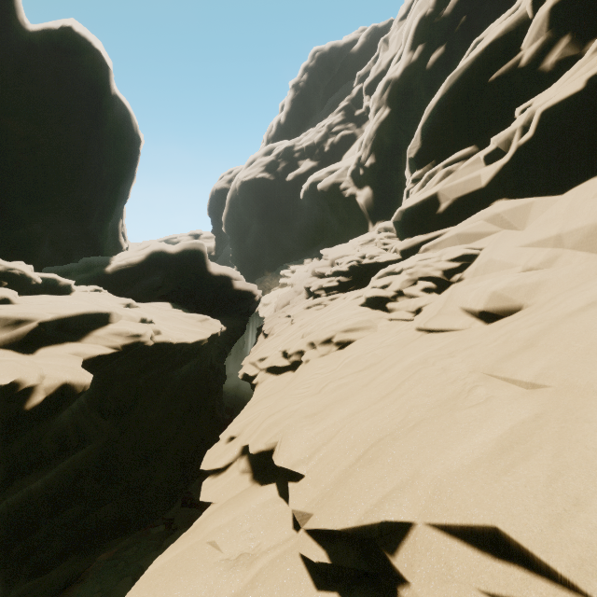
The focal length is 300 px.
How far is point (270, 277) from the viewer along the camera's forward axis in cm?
5306

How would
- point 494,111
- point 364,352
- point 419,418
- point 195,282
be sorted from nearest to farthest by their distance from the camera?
point 419,418 → point 364,352 → point 494,111 → point 195,282

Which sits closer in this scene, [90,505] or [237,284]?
[90,505]

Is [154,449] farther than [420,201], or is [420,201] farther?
[420,201]

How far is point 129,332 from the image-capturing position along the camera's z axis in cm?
920

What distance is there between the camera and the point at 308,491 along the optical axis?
4.08m

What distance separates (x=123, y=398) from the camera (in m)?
10.6

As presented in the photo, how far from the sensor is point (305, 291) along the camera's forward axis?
69.6 ft

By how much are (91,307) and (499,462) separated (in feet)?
33.9

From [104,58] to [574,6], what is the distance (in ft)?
111

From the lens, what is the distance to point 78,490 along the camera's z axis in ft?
31.5

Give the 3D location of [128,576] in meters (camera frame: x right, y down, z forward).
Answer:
(-7.73, 12.65, 13.56)

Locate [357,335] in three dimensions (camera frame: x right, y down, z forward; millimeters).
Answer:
(2130, 1325, 10734)

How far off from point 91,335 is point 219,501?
588 cm

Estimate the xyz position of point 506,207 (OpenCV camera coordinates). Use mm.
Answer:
(7458, -3268, 10727)

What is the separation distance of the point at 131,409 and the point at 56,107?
29.9 meters

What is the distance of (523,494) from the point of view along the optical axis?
2209 mm

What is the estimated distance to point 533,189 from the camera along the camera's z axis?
1048 cm

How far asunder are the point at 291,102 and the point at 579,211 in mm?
84716

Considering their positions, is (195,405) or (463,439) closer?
(463,439)

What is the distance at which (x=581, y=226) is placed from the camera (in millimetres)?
7578

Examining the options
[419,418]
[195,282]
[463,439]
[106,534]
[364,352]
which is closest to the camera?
[463,439]

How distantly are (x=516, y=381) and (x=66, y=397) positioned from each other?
8457mm
